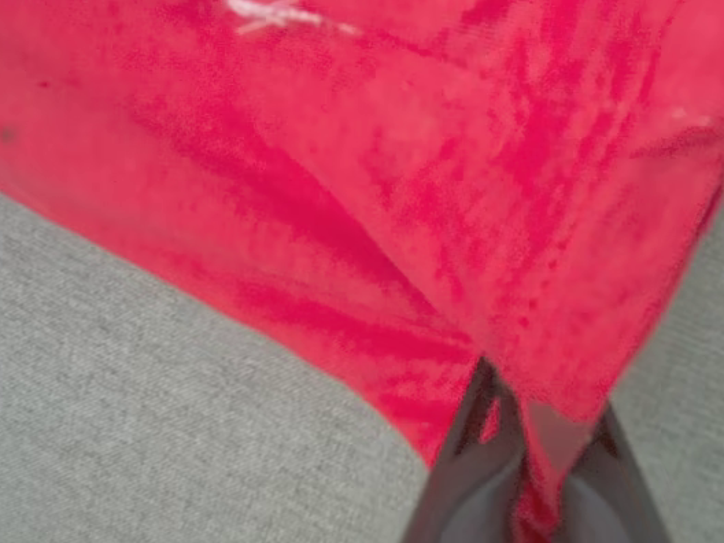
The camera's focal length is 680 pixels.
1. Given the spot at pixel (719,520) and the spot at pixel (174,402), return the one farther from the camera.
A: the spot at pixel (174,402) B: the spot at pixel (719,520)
A
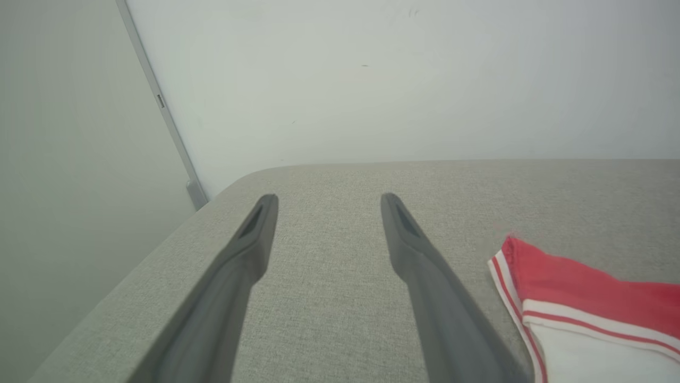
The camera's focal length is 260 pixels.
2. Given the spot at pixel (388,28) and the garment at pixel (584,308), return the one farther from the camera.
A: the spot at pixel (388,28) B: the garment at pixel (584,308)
A
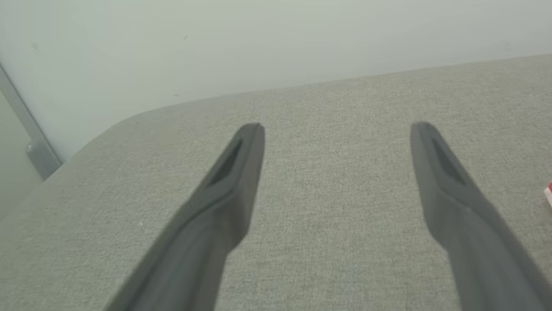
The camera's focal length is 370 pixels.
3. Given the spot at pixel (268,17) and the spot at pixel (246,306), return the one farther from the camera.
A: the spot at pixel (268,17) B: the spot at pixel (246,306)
A
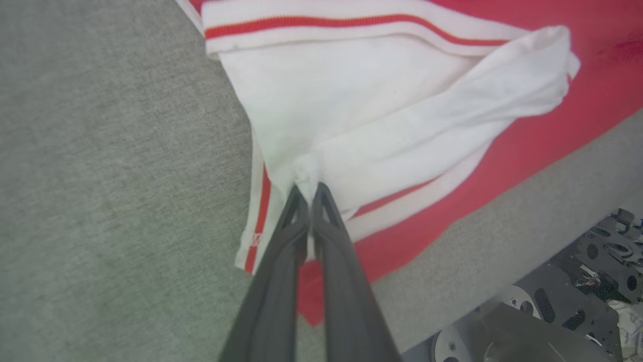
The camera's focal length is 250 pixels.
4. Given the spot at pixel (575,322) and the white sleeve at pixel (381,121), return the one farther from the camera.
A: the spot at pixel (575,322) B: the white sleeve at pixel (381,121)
A
